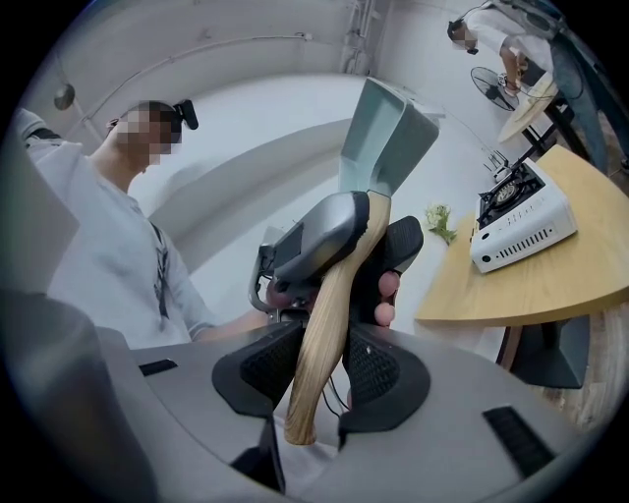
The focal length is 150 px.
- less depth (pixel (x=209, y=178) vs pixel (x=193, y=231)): pixel (x=209, y=178)
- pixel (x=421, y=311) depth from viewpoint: 39.3 cm
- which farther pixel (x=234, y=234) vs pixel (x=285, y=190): pixel (x=285, y=190)
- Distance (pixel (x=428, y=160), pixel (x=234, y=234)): 125.7 cm
